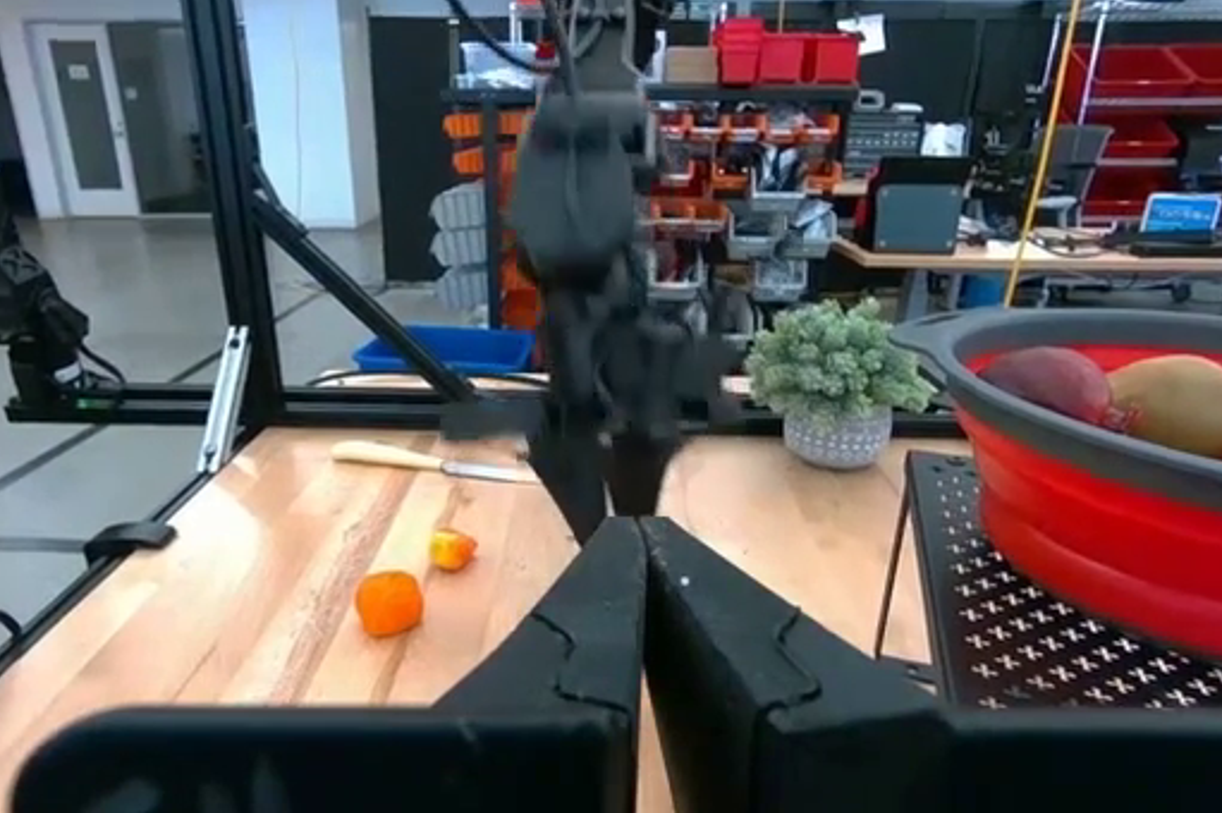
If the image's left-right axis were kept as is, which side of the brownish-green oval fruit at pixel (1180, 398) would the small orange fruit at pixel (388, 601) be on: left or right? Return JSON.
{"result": "left"}
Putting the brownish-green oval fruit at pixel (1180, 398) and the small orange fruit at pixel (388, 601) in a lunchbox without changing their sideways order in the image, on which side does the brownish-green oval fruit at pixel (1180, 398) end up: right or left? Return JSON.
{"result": "right"}
